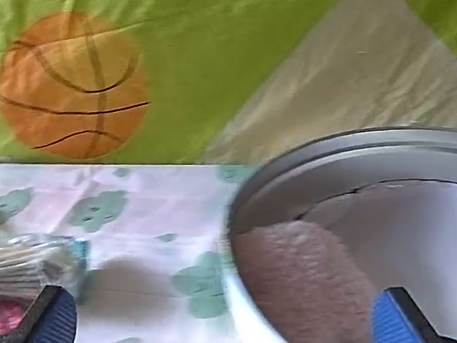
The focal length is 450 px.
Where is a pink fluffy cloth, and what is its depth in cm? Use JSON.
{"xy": [299, 273], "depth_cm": 19.7}
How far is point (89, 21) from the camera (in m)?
0.335
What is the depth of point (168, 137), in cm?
40.7
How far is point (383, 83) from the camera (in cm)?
36.9
